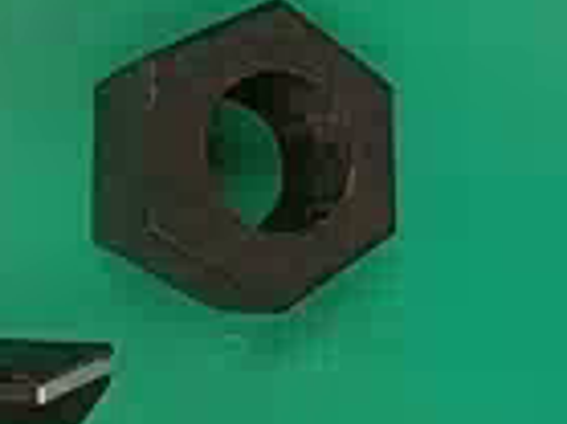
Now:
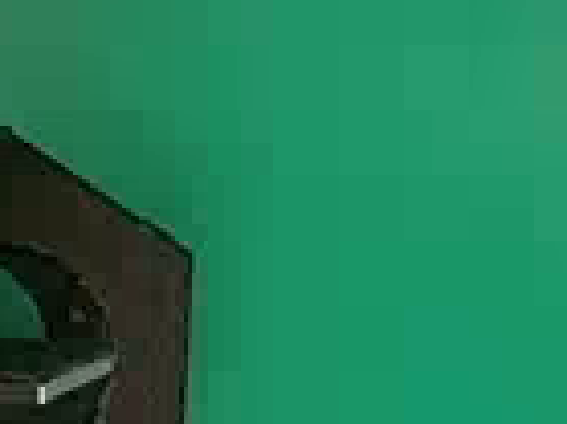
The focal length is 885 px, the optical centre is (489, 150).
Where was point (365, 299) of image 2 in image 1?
[484, 145]
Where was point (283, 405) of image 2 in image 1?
[434, 218]
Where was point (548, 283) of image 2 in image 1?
out of view
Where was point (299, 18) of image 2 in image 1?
out of view
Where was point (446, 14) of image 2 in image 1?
out of view
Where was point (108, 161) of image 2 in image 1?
hidden
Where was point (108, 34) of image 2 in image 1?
out of view
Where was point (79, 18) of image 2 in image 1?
out of view
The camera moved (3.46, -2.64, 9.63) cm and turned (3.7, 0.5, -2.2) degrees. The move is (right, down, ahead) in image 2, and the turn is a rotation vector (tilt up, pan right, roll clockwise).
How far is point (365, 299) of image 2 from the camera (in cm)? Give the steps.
Same point in image 1: (484, 145)
Lens distortion: small
With the camera's turn undone = (484, 145) rotated by (-3.7, -0.5, 2.2) degrees = (475, 202)
Shift in x = 475 - 365 = 110 px
Pixels from centre = 475 - 489 = -14 px
Depth = (focal length * move right - pixels from centre * move ahead) / shift = (885 * 3.46 - (-14) * 9.63) / 110 = (3062.1 - (-134.82)) / 110 = 3196.92 / 110 = 29.1 cm
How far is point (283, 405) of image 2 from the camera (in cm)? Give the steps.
Same point in image 1: (434, 218)
Lens distortion: small
With the camera's turn undone = (434, 218) rotated by (-3.7, -0.5, 2.2) degrees = (422, 274)
Shift in x = 422 - 283 = 139 px
Pixels from centre = 422 - 489 = -67 px
Depth = (focal length * move right - pixels from centre * move ahead) / shift = (885 * 3.46 - (-67) * 9.63) / 139 = (3062.1 - (-645.21)) / 139 = 3707.31 / 139 = 26.7 cm
